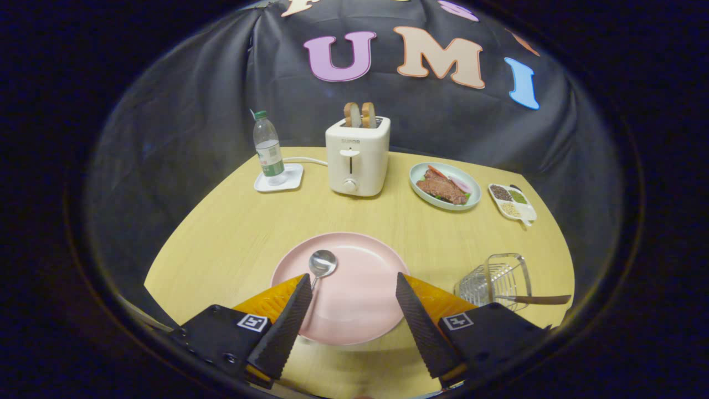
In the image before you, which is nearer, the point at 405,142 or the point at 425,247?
the point at 425,247

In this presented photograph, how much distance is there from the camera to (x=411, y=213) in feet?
1.290

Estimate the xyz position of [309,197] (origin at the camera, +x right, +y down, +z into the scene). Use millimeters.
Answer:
(-121, -28, 441)

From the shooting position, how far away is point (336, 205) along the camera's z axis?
416 mm

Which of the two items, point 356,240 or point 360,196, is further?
point 360,196

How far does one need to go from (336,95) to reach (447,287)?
76.4 centimetres

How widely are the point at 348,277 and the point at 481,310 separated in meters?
0.233

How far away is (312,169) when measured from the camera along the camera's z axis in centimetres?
54.1

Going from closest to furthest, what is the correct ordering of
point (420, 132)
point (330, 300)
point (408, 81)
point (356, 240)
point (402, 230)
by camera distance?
point (330, 300)
point (356, 240)
point (402, 230)
point (408, 81)
point (420, 132)

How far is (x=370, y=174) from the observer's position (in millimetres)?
385

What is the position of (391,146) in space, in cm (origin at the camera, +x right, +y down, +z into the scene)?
(13.8, -28.4, 70.3)

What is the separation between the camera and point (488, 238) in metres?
0.325

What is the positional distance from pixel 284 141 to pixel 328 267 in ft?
2.431

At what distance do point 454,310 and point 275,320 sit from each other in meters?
0.102

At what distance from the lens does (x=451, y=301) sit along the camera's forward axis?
9.0 cm

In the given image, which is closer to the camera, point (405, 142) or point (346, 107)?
point (346, 107)

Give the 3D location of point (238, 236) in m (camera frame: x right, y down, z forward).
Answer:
(-0.266, 0.077, 0.336)

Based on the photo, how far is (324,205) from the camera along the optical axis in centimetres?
41.6

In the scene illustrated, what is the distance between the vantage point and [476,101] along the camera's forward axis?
1.473 feet

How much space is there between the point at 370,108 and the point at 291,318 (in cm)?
45.9

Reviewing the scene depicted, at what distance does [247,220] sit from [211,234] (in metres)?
0.114

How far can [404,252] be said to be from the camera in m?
0.316

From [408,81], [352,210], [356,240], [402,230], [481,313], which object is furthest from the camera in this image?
[408,81]
